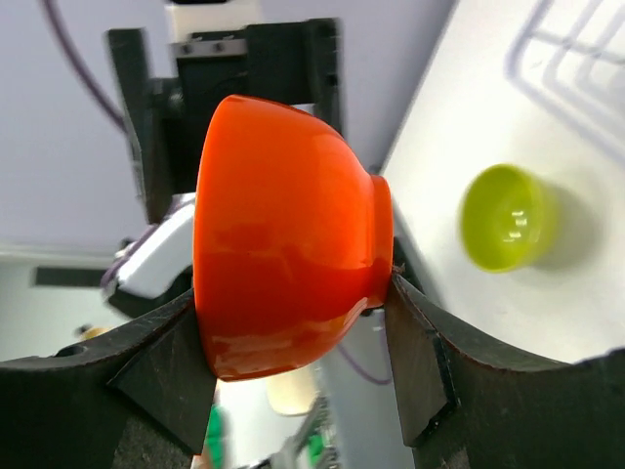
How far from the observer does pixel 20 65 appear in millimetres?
564

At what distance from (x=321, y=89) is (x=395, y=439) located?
24.09 inches

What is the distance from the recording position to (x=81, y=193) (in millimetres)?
728

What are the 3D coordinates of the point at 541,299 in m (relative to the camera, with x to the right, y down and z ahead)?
(0.230, 0.070, 0.396)

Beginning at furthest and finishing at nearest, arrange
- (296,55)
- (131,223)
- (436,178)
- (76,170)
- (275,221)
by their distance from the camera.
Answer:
(131,223)
(76,170)
(436,178)
(296,55)
(275,221)

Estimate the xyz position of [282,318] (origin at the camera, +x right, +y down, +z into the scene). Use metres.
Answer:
(-0.011, 0.024, 0.108)

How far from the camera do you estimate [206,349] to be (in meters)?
0.111

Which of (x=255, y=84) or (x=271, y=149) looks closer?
(x=271, y=149)

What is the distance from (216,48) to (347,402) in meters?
0.786

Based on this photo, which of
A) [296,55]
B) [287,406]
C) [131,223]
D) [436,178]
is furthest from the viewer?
[287,406]

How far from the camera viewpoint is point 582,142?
1.202ft

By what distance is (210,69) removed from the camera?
0.251m

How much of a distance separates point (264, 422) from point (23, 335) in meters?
1.880

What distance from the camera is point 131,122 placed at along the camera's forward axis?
20.5 centimetres

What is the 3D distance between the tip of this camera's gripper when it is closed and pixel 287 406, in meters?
1.547

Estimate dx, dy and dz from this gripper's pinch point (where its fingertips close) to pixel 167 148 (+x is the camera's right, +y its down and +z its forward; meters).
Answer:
(-0.093, -0.073, 0.097)

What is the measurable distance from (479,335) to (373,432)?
724 mm

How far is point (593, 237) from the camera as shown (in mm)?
349

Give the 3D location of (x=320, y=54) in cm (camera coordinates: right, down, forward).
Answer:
(0.0, -10.8, 23.3)

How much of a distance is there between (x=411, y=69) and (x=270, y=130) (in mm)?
651

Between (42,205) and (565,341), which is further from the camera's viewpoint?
(42,205)

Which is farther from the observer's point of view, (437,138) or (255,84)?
(437,138)

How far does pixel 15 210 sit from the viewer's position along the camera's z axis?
728 mm

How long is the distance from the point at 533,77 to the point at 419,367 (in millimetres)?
450

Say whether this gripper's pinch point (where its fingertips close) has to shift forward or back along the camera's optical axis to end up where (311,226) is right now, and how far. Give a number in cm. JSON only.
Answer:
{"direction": "back", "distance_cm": 4.0}

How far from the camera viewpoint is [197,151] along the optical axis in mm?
251

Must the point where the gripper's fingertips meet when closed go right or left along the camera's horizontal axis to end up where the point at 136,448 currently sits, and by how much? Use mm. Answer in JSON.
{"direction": "left", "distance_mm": 31}
